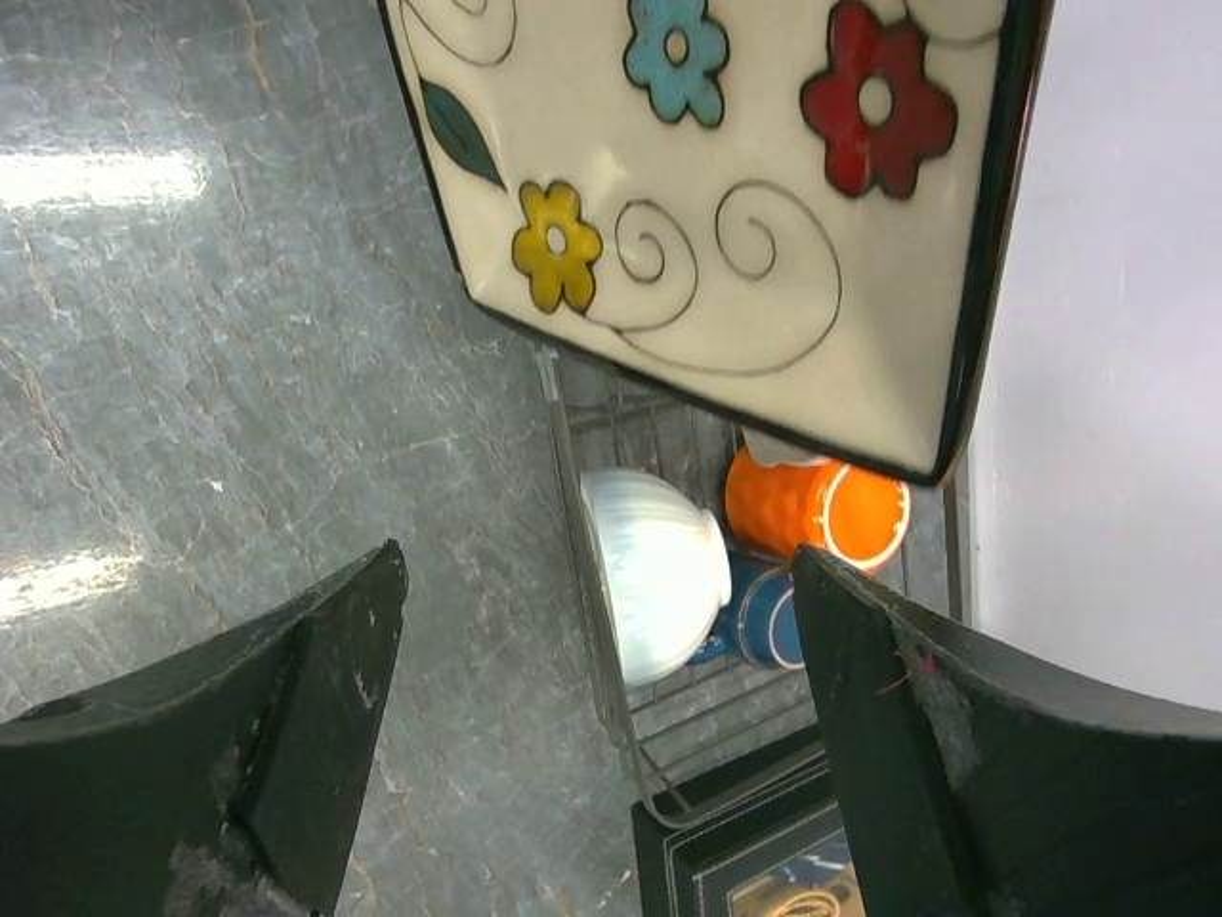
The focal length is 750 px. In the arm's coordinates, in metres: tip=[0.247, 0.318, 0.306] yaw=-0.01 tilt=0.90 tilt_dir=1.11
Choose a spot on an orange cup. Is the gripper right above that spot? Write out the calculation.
Orange cup: pixel (837, 507)
Where the gripper would land: (342, 460)
Gap right in the image ≈ 0.256 m
Gap up in the image ≈ -0.030 m
Image right, in the arm's axes = (cos(yaw), sin(yaw)) = (cos(-0.01), sin(-0.01)) = (1.000, -0.010)
Image up, in the arm's axes = (-sin(yaw), cos(yaw)) = (0.010, 1.000)
Move = gap right × image right + gap up × image up = 0.256 × (1.000, -0.010) + (-0.030) × (0.010, 1.000) = (0.256, -0.033) m
Goal = tip + move = (0.247, 0.318) + (0.256, -0.033) = (0.503, 0.285) m
Length of the move = √(0.256² + (-0.033)²) = 0.258 m
Lined up (within 0.02 m)? 0.258 ≥ 0.02, so no
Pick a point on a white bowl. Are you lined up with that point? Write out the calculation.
White bowl: pixel (659, 545)
Where the gripper would land: (342, 460)
Gap right in the image ≈ 0.127 m
Gap up in the image ≈ -0.038 m
Image right, in the arm's axes = (cos(yaw), sin(yaw)) = (cos(-0.01), sin(-0.01)) = (1.000, -0.010)
Image up, in the arm's axes = (-sin(yaw), cos(yaw)) = (0.010, 1.000)
Move = gap right × image right + gap up × image up = 0.127 × (1.000, -0.010) + (-0.038) × (0.010, 1.000) = (0.127, -0.039) m
Goal = tip + move = (0.247, 0.318) + (0.127, -0.039) = (0.374, 0.279) m
Length of the move = √(0.127² + (-0.039)²) = 0.133 m
Lined up (within 0.02 m)? 0.133 ≥ 0.02, so no
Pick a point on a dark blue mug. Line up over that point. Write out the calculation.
Dark blue mug: pixel (757, 625)
Where the gripper would land: (342, 460)
Gap right in the image ≈ 0.209 m
Gap up in the image ≈ -0.097 m
Image right, in the arm's axes = (cos(yaw), sin(yaw)) = (cos(-0.01), sin(-0.01)) = (1.000, -0.010)
Image up, in the arm's axes = (-sin(yaw), cos(yaw)) = (0.010, 1.000)
Move = gap right × image right + gap up × image up = 0.209 × (1.000, -0.010) + (-0.097) × (0.010, 1.000) = (0.208, -0.099) m
Goal = tip + move = (0.247, 0.318) + (0.208, -0.099) = (0.455, 0.219) m
Length of the move = √(0.208² + (-0.099)²) = 0.230 m
Already lined up (within 0.02 m)? 0.230 ≥ 0.02, so no
